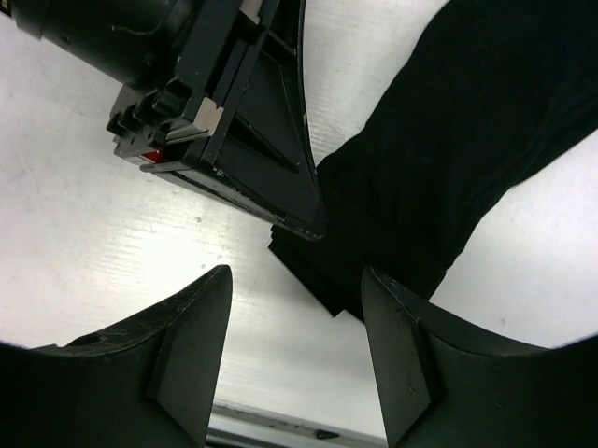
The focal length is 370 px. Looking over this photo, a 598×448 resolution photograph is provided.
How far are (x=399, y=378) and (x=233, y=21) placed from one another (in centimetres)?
11.9

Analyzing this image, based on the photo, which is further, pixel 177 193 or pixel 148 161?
pixel 177 193

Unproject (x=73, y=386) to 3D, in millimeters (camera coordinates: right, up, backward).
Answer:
(-31, -23, -50)

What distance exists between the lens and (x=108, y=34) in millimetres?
110

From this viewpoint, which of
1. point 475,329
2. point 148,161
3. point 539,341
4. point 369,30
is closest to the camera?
point 475,329

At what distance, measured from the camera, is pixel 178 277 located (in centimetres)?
21.9

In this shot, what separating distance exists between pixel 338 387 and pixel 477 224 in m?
0.131

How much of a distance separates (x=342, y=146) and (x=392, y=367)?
5.52 inches

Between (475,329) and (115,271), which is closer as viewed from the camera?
(475,329)

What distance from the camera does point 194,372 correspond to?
0.334ft

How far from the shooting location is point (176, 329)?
0.087 meters

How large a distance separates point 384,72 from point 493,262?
0.431 feet

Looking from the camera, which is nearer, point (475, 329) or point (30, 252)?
point (475, 329)

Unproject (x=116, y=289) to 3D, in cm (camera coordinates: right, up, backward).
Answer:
(-10.8, -4.0, -21.9)

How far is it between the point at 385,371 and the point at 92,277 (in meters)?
0.184

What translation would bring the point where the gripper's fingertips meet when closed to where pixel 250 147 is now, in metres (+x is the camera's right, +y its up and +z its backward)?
(-0.016, 0.049, -0.001)

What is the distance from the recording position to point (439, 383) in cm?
6.7

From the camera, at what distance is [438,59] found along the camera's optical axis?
0.672ft

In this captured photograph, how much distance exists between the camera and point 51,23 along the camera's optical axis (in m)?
0.106

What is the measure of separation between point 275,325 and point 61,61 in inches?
7.69

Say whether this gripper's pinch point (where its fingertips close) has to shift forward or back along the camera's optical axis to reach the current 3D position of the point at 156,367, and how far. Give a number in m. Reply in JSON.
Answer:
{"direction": "back", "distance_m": 0.074}

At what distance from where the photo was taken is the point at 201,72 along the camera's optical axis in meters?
0.114

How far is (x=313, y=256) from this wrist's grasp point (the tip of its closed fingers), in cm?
6.8

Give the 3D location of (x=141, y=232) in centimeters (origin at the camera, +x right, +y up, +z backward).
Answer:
(-9.1, -0.6, -21.6)

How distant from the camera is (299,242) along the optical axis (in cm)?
21.6

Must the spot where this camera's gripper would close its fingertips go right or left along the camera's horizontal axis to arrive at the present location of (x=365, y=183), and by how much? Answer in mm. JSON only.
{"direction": "right", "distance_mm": 42}

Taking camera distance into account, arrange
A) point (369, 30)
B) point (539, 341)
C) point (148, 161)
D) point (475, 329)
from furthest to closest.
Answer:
point (539, 341) → point (369, 30) → point (148, 161) → point (475, 329)
